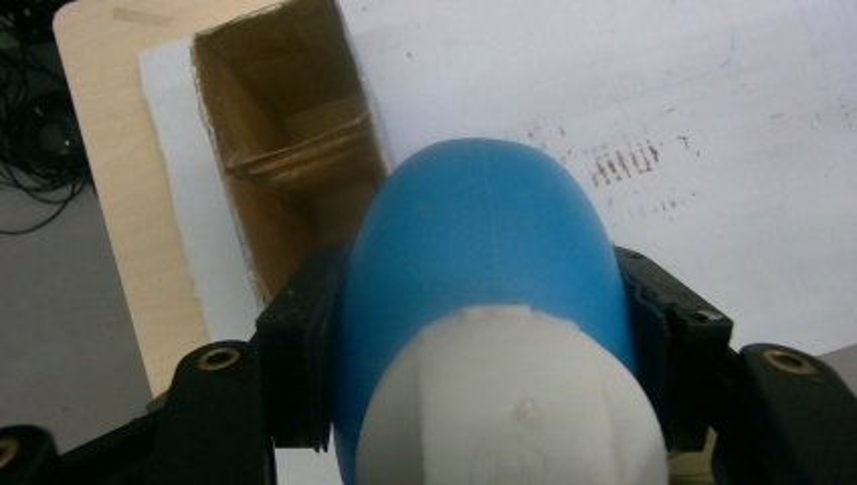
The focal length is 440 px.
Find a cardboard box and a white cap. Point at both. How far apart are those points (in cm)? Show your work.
Cardboard box: pixel (288, 118), depth ≈ 44.5 cm
White cap: pixel (510, 405), depth ≈ 5.4 cm
Gap across the image ≈ 21.2 cm
Depth gap = 44.5 - 5.4 = 39.1 cm
Straight-line distance = sqrt(gap across the image^2 + depth gap^2) = sqrt(21.2^2 + 39.1^2) = 44.5 cm
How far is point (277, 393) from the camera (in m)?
0.076
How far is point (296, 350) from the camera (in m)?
0.074
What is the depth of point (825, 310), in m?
0.428
